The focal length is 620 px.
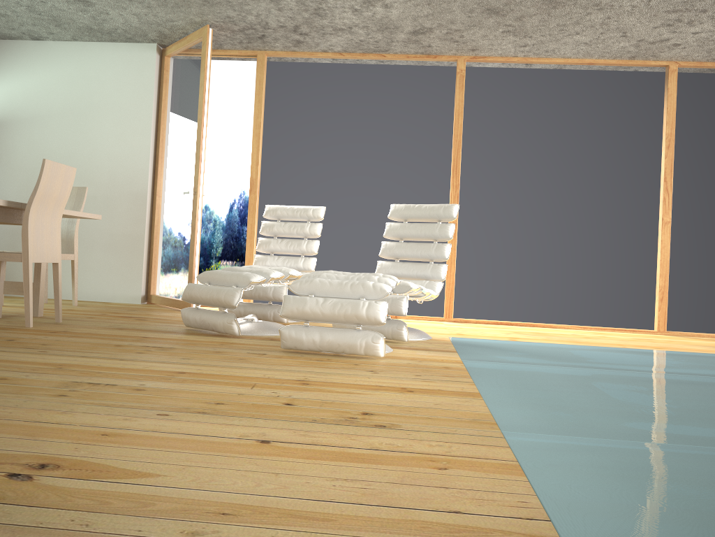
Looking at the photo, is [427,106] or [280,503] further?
[427,106]

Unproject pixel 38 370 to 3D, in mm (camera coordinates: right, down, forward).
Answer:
(-1262, 476, 2450)

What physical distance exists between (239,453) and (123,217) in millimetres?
4728

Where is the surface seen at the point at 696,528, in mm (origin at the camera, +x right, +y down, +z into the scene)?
(675, 553, 1232)

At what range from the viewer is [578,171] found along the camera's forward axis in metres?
5.61

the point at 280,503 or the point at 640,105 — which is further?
the point at 640,105

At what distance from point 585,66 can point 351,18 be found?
87.8 inches

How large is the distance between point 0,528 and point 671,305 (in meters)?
5.61

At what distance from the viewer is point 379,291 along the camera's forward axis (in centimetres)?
328

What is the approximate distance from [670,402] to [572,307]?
3179 millimetres

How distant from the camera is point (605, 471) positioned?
1559 mm

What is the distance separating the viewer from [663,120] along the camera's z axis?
5.56m

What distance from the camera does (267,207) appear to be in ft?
18.1

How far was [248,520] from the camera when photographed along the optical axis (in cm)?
116

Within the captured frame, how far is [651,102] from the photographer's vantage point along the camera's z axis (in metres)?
5.58

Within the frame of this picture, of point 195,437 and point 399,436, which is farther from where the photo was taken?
point 399,436

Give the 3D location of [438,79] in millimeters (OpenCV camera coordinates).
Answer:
(755, -1580, 5743)

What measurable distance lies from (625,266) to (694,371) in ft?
7.61

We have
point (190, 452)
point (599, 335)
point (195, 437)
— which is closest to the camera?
point (190, 452)

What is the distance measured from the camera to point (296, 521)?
1.16 m

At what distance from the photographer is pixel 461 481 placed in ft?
4.70

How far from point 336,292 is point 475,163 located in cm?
285

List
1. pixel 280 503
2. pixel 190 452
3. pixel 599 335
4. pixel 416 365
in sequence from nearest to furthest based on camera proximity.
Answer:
pixel 280 503
pixel 190 452
pixel 416 365
pixel 599 335
